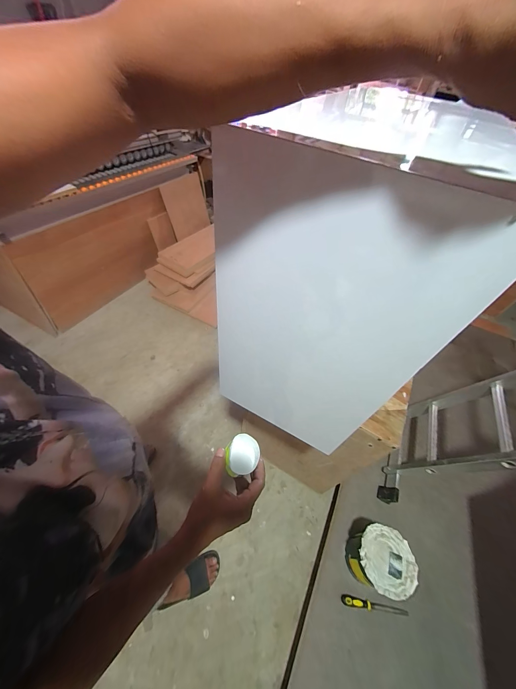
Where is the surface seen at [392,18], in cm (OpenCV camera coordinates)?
(7.9, -19.0, 14.9)

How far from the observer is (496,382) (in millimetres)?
1033

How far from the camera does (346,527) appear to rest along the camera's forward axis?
112.6cm

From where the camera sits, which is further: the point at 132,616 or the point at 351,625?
the point at 351,625

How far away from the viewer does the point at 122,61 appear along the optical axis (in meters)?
0.182

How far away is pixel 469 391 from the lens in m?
1.139

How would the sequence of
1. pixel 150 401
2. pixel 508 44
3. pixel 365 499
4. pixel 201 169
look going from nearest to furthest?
pixel 508 44
pixel 365 499
pixel 150 401
pixel 201 169

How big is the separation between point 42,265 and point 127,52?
5.661ft

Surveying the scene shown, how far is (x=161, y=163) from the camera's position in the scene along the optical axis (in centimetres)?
176.1

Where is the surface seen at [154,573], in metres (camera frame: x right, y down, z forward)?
(-0.128, 0.283, 0.315)

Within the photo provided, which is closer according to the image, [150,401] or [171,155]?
[150,401]

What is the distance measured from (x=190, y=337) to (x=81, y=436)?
1.541m

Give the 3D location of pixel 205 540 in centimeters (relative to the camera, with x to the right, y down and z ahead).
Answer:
(-7.0, 25.8, 33.5)

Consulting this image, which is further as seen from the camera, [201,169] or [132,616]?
[201,169]

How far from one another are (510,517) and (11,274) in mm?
2840

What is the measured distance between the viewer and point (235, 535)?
1.114 metres

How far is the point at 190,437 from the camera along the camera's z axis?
1359 millimetres

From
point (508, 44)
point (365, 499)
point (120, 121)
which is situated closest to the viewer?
point (508, 44)

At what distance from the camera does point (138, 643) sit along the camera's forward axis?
0.872m

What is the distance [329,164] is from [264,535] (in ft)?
4.490

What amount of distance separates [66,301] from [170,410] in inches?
39.14

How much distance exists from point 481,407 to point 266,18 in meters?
2.015

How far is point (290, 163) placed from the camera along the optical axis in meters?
0.260
